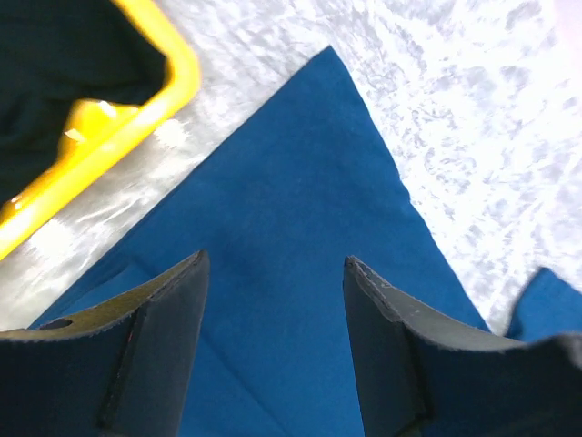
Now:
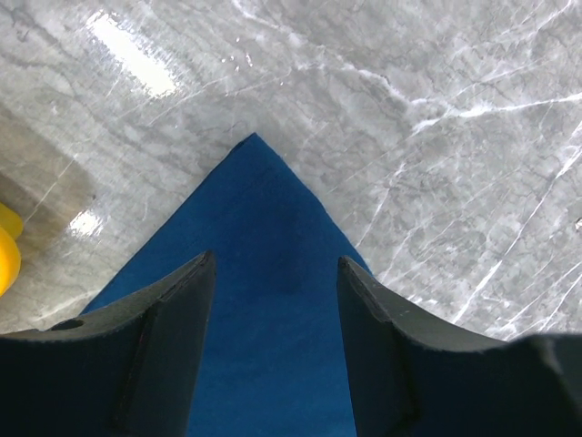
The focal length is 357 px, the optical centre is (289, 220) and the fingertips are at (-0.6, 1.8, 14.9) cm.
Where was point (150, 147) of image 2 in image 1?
[254, 49]
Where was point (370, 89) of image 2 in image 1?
[401, 33]
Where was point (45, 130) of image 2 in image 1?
[185, 23]
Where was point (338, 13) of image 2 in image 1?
out of view
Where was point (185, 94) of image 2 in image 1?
[282, 13]
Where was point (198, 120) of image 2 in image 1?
[288, 34]
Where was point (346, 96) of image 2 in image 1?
[385, 35]
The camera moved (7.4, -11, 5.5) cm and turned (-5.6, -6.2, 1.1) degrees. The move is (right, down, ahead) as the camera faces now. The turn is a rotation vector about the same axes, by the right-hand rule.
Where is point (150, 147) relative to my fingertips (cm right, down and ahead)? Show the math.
In image 1: (254, 49)
Lens distortion: small
With the camera's turn undone = (254, 49) rotated by (5.6, 6.2, -1.1) degrees = (288, 5)
Disparity in y = 5 - 147 = -142 px
Pixels from centre = 5 - 220 = -215 px
Depth = (focal length * move down - pixels from centre * move ahead) / disparity = (357 * (-11) - (-215) * 5.5) / (-142) = (-3927 - (-1182.5)) / (-142) = -2744.5 / (-142) = 19.3 cm
Right of the camera = (x - centre x) * depth / focal length = (150 - 289) * 19.3 / 357 = -7.5 cm
Down from the camera = (y - centre y) * depth / focal length = (147 - 220) * 19.3 / 357 = -3.9 cm
Offset = (right, down, depth) - fingertips = (-7.5, -3.9, 19.3) - (-0.6, 1.8, 14.9) = (-6.9, -5.7, 4.4) cm
Would the fingertips close on that exact spot? no
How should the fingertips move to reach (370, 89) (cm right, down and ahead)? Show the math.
In image 1: (401, 33)
Lens distortion: small
With the camera's turn undone = (401, 33) rotated by (5.6, 6.2, -1.1) degrees = (449, -26)
Disparity in y = -26 - 89 = -115 px
Pixels from centre = -26 - 220 = -246 px
Depth = (focal length * move down - pixels from centre * move ahead) / disparity = (357 * (-11) - (-246) * 5.5) / (-115) = (-3927 - (-1353)) / (-115) = -2574 / (-115) = 22.4 cm
Right of the camera = (x - centre x) * depth / focal length = (370 - 289) * 22.4 / 357 = 5.1 cm
Down from the camera = (y - centre y) * depth / focal length = (89 - 220) * 22.4 / 357 = -8.2 cm
Offset = (right, down, depth) - fingertips = (5.1, -8.2, 22.4) - (-0.6, 1.8, 14.9) = (5.7, -10.0, 7.5) cm
Would the fingertips close on that exact spot? no
